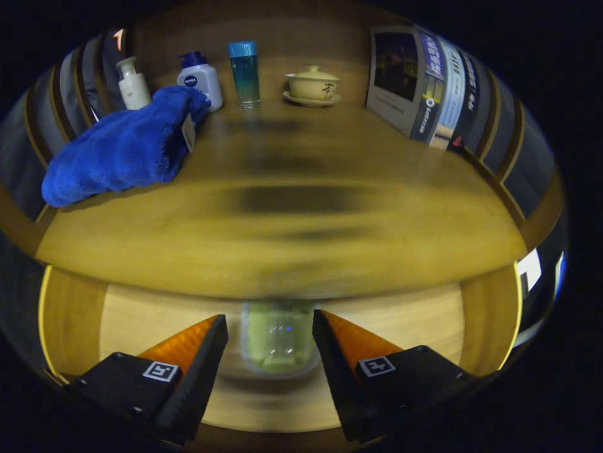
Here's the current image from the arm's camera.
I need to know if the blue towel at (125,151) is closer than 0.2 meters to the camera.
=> Yes
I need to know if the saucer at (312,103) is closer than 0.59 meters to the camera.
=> Yes
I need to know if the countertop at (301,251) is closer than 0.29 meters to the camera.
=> Yes
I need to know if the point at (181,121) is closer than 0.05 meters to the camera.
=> No
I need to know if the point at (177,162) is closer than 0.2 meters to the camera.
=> Yes
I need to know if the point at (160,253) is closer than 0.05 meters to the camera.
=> No
